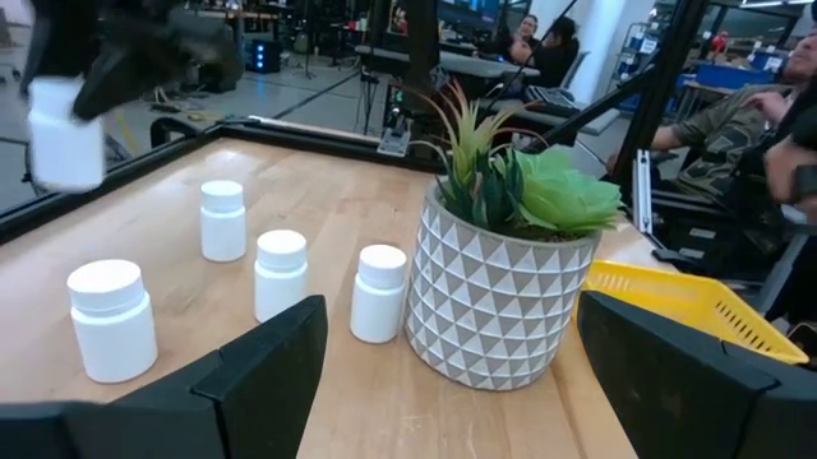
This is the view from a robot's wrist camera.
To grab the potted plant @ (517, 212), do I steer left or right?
Right
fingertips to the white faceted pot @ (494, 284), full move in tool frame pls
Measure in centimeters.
Right 4.2 cm, down 6.6 cm and forward 14.1 cm
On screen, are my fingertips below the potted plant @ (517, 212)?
Yes
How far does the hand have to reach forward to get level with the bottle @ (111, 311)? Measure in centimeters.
About 11.2 cm
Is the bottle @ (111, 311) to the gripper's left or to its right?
Left
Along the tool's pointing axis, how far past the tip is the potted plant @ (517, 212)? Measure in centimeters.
About 14.7 cm
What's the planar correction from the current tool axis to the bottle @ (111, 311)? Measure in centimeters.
Left 18.6 cm and down 6.9 cm
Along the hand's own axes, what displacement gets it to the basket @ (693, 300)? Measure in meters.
Right 0.259 m, down 0.139 m and forward 0.252 m
